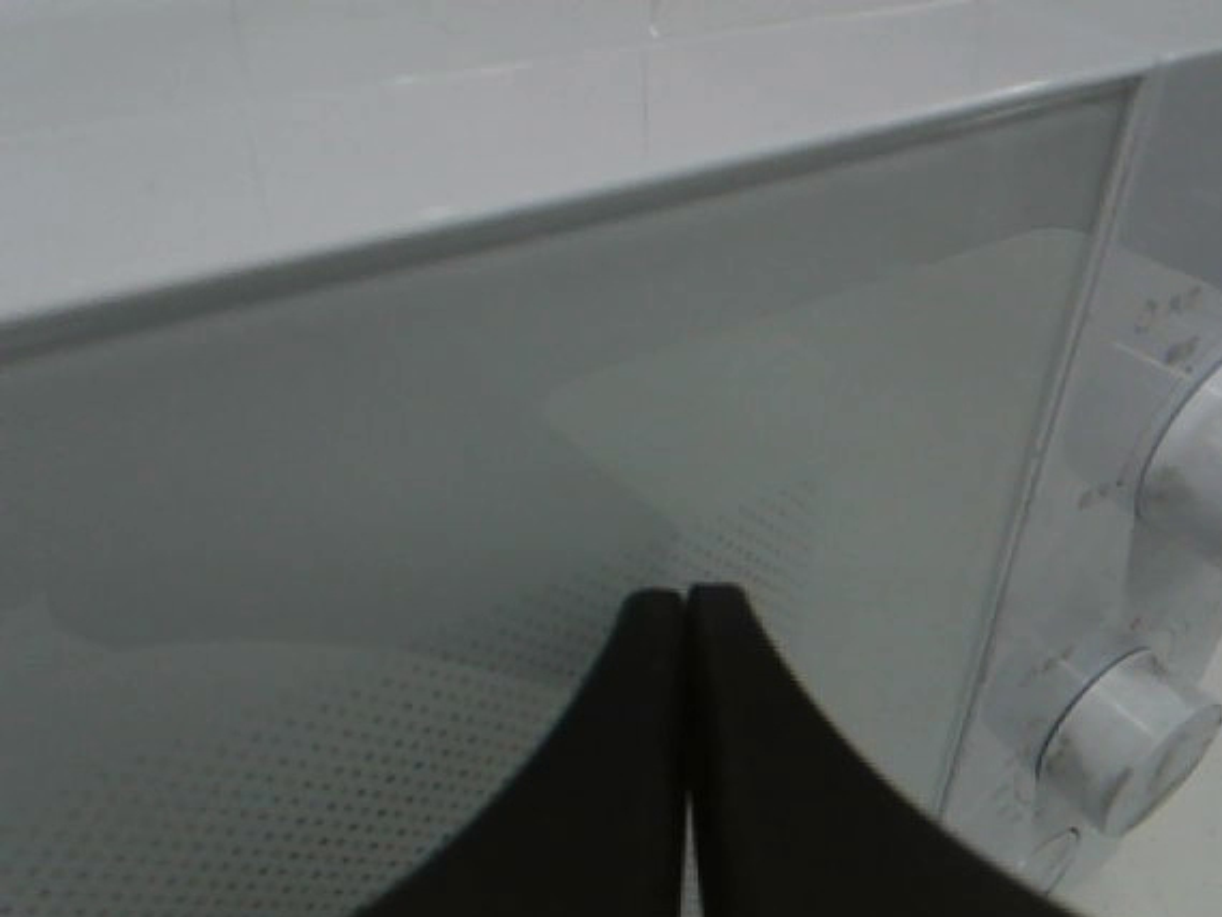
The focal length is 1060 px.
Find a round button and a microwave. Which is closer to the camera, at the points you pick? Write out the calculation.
Round button: pixel (1128, 741), depth ≈ 22.9 cm
Microwave: pixel (937, 327), depth ≈ 13.8 cm
Comparison: 13.8 < 22.9
Closer to the camera: microwave
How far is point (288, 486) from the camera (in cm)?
9.5
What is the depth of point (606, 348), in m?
0.108
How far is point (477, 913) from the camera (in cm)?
6.1
